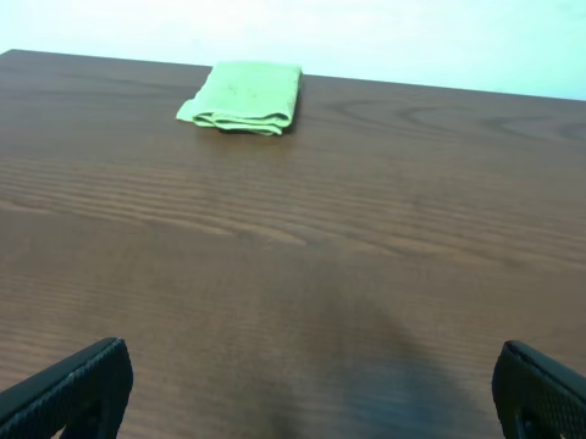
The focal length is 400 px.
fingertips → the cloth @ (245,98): 40.9cm
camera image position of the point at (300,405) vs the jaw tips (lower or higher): lower
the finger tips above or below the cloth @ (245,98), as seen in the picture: below
